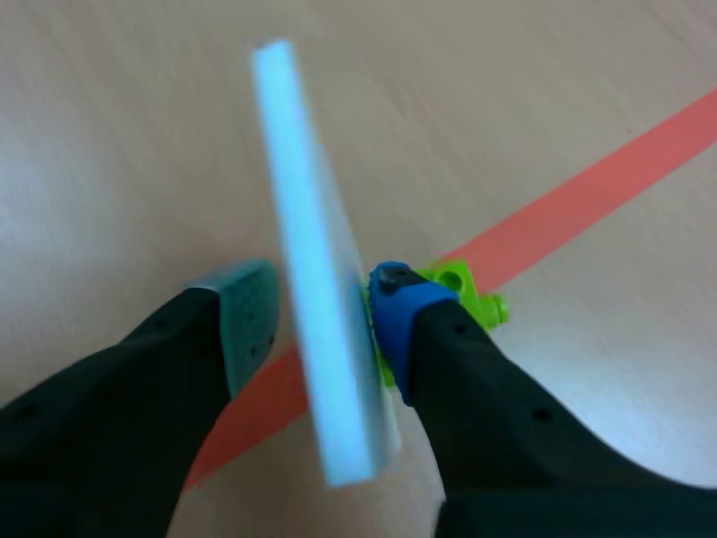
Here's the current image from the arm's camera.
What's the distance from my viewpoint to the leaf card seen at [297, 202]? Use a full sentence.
The leaf card seen at [297, 202] lies at roughly 7.2 cm from the camera.
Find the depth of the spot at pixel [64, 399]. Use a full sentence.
The spot at pixel [64, 399] has a depth from the camera of 6.2 cm.
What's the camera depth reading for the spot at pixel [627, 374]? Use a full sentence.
The spot at pixel [627, 374] appears at a camera distance of 15.9 cm.
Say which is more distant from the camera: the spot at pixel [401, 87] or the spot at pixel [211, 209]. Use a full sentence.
Given the spot at pixel [401, 87] and the spot at pixel [211, 209], the farther one from the lens is the spot at pixel [401, 87].
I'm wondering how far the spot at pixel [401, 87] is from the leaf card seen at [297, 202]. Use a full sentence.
The leaf card seen at [297, 202] and the spot at pixel [401, 87] sit about 14.6 cm from each other.
